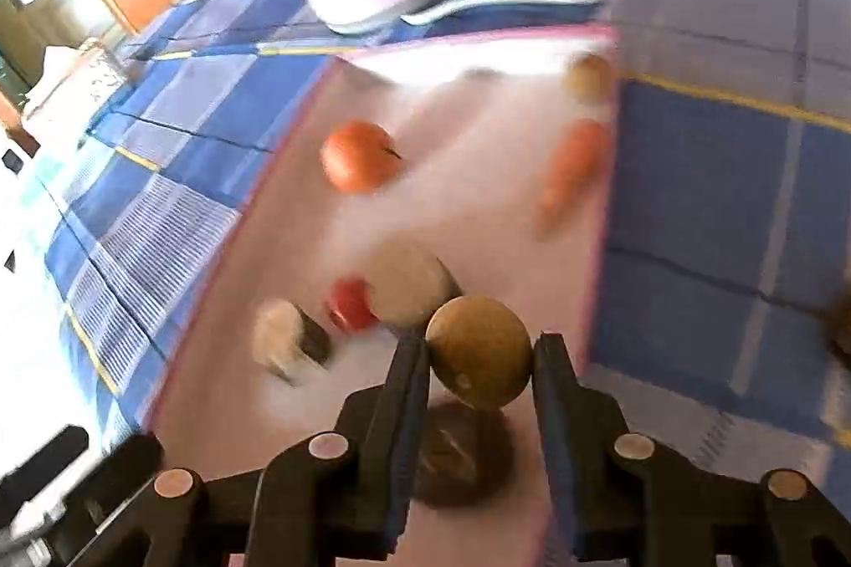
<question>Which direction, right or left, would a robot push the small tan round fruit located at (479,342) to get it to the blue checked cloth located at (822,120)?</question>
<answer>right</answer>
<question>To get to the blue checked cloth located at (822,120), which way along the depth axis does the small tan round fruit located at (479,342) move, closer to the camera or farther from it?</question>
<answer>farther</answer>
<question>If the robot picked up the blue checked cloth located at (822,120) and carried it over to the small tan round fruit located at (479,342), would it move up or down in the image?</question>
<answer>down</answer>
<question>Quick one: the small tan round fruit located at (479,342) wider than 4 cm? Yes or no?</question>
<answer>no</answer>
